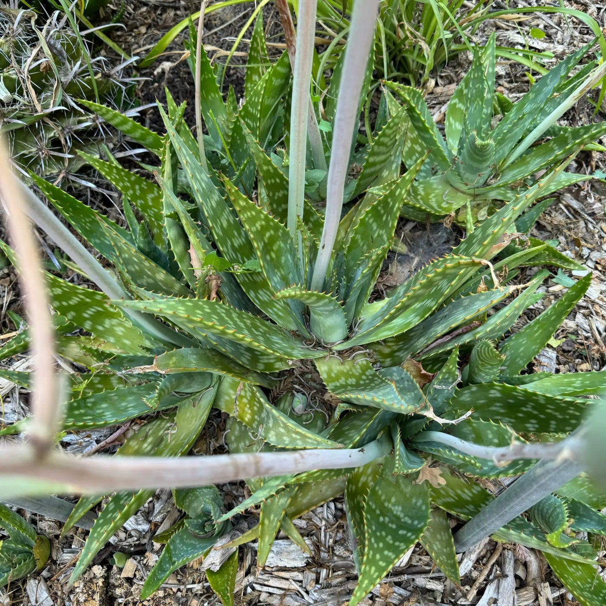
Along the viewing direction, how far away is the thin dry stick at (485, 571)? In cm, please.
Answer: 67
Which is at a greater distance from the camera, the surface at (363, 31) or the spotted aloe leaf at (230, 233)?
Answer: spotted aloe leaf at (230, 233)
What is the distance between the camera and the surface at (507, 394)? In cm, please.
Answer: 59
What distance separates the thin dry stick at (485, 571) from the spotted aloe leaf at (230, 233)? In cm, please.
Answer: 44
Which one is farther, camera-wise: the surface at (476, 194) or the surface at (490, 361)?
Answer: surface at (476, 194)
